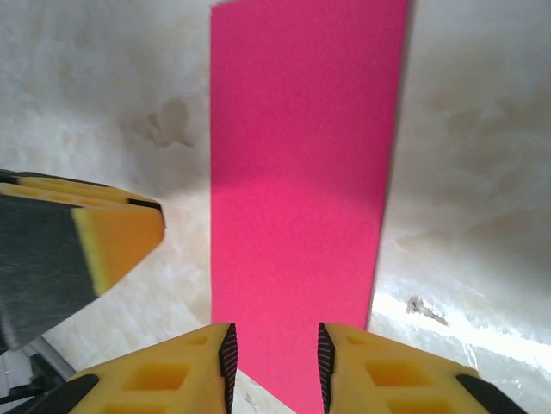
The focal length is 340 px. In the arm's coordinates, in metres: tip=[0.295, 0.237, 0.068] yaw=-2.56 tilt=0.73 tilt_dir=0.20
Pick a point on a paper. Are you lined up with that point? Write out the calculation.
Paper: pixel (305, 75)
Going straight down, the gripper lands at: (367, 276)
Error right in the picture ≈ -0.030 m
Error up in the picture ≈ 0.081 m
Picture right, in the arm's axes = (cos(yaw), sin(yaw)) = (cos(-2.56), sin(-2.56)) = (-0.836, -0.549)
Picture up, in the arm's axes = (-sin(yaw), cos(yaw)) = (0.549, -0.836)
Move = error right * picture right + error up * picture up = -0.030 * (-0.836, -0.549) + 0.081 * (0.549, -0.836) = (0.070, -0.051) m
Goal = tip + move = (0.295, 0.237) + (0.070, -0.051) = (0.365, 0.186) m
Length of the move = sqrt(0.070^2 + (-0.051)^2) = 0.087 m
Lined up (within 0.02 m)? 0.087 >= 0.02, so no
